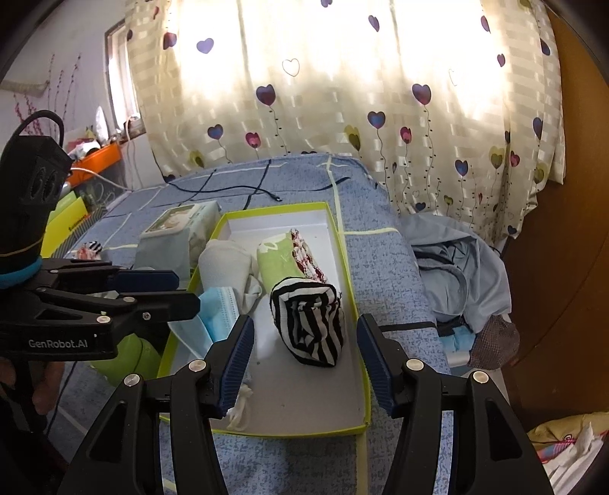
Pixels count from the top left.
* **d_depth(the surface at [467, 144], the green rabbit-print cloth @ [274, 259]) (inches):** 9.8
* **the black-and-white striped roll @ [308, 327] distance to camera (inches):** 6.2
* **lens-to-surface at [464, 356] distance (inches):** 17.9
* **the green rabbit-print cloth @ [274, 259] to the black-and-white striped roll @ [308, 327] straight line (inches):** 3.8
* **the grey rolled sock @ [225, 262]-the surface at [294, 241] closer to camera:** grey rolled sock @ [225, 262]
* **which nearer the surface at [183, 187] or the surface at [424, 368]:** surface at [424, 368]
